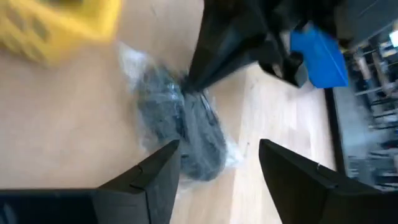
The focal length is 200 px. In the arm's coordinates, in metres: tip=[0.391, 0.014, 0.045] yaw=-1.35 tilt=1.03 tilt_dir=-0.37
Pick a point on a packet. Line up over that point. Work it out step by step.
Packet: pixel (180, 127)
Where the gripper would land: (167, 160)
Gap right in the picture ≈ 0.005 m
Gap up in the picture ≈ 0.024 m
Picture right, in the arm's axes = (cos(yaw), sin(yaw)) = (cos(-1.35), sin(-1.35)) = (0.219, -0.976)
Picture up, in the arm's axes = (-sin(yaw), cos(yaw)) = (0.976, 0.219)
Move = gap right × picture right + gap up × picture up = 0.005 × (0.219, -0.976) + 0.024 × (0.976, 0.219) = (0.025, 0.000) m
Goal = tip + move = (0.391, 0.014) + (0.025, 0.000) = (0.416, 0.014) m
Length of the move = √(0.025² + 0.000²) = 0.025 m
Already lined up (within 0.02 m)? 0.025 ≥ 0.02, so no
